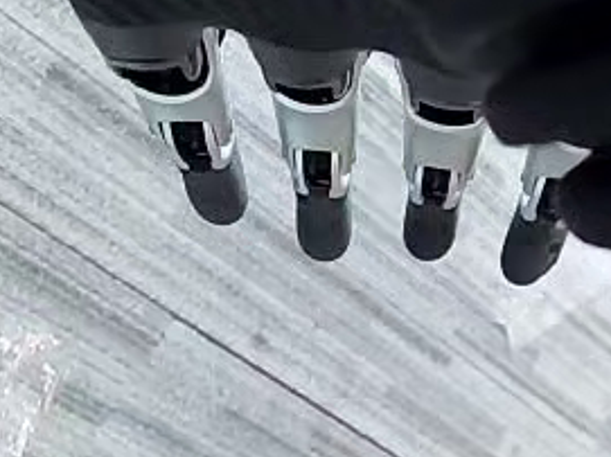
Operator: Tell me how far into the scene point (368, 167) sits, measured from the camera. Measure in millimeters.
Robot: ~691 millimeters
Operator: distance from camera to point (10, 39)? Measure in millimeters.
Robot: ~629 millimeters
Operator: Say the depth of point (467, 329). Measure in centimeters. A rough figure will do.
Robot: ~68 centimeters
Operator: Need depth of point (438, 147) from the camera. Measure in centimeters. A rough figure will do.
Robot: ~16 centimeters
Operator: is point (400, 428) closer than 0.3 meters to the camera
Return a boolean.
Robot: false
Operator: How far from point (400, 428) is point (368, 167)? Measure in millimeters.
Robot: ~256 millimeters
